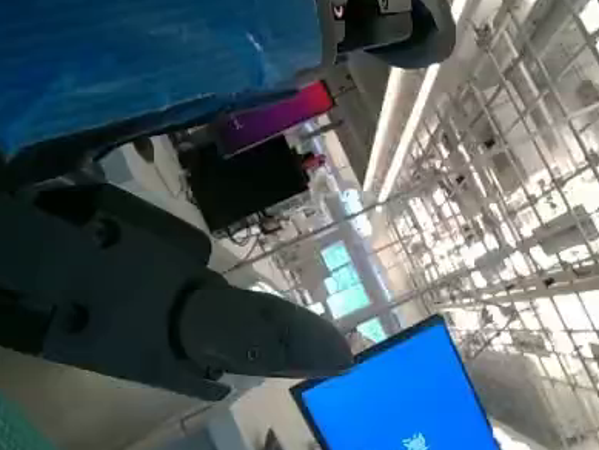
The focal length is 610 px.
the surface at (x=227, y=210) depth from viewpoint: 1.77 metres
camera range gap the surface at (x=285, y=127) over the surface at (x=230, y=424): 0.59 metres
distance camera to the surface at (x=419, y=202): 5.32 metres
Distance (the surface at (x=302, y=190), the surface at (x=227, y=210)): 0.23 metres
